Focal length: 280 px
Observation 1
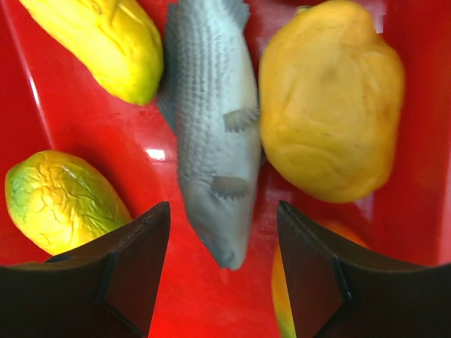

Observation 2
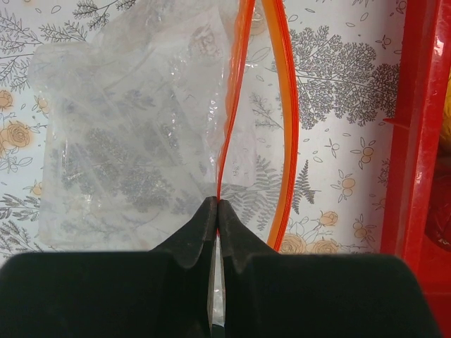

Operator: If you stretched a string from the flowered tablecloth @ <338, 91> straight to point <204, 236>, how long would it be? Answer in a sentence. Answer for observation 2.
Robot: The distance separating the flowered tablecloth @ <338, 91> and point <204, 236> is roughly 221 mm.
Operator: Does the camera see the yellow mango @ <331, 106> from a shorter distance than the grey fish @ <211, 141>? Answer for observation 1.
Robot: yes
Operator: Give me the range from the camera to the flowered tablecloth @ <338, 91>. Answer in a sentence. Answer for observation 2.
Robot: Seen from the camera, the flowered tablecloth @ <338, 91> lies at a depth of 254 mm.
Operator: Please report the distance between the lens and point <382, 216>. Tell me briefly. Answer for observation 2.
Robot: The photo places point <382, 216> at a depth of 288 mm.
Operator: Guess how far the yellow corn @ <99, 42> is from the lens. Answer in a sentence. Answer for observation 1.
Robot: The range from the camera to the yellow corn @ <99, 42> is 143 mm.
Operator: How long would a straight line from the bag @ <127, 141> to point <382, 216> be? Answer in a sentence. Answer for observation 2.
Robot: Point <382, 216> lies at a distance from the bag @ <127, 141> of about 281 mm.
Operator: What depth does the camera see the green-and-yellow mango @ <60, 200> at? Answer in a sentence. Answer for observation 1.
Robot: The distance from the camera to the green-and-yellow mango @ <60, 200> comes out to 181 mm.
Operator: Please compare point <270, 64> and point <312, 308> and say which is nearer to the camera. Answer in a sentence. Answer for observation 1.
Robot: Of the two, point <270, 64> and point <312, 308>, the one nearest the camera is point <312, 308>.
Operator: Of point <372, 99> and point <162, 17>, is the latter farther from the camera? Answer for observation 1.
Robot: yes
